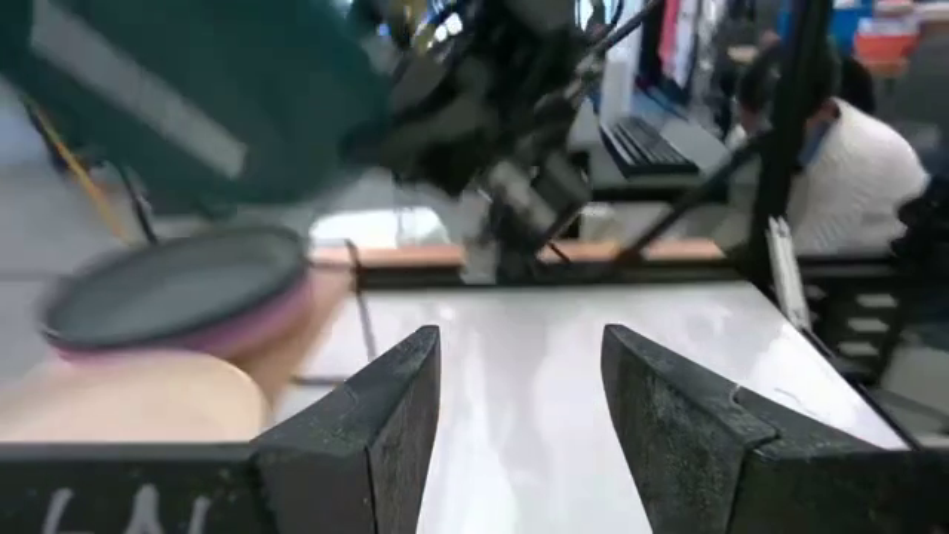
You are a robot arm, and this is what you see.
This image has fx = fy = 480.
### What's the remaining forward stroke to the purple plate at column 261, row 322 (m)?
about 0.213 m

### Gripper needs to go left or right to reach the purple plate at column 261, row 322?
left

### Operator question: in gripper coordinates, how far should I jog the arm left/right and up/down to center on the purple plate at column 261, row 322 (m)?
left: 0.167 m; down: 0.096 m

